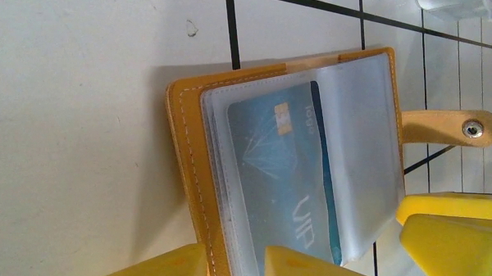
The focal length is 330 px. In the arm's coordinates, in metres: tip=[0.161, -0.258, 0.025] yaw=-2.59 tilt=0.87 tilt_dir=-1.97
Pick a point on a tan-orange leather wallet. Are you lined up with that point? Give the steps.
Tan-orange leather wallet: at (189, 182)
Spot straight below the gripper: (216, 253)
Gap right in the picture ≈ -0.009 m
Gap up in the picture ≈ 0.023 m
Picture right, in the arm's axes = (cos(yaw), sin(yaw)) = (cos(-2.59), sin(-2.59)) = (-0.852, -0.524)
Picture up, in the arm's axes = (-sin(yaw), cos(yaw)) = (0.524, -0.852)
Move = gap right × picture right + gap up × picture up = -0.009 × (-0.852, -0.524) + 0.023 × (0.524, -0.852) = (0.020, -0.015) m
Goal = tip + move = (0.161, -0.258) + (0.020, -0.015) = (0.181, -0.273) m
Distance to move = √(0.020² + (-0.015)²) = 0.025 m
Lined up (within 0.02 m)? 0.025 ≥ 0.02, so no
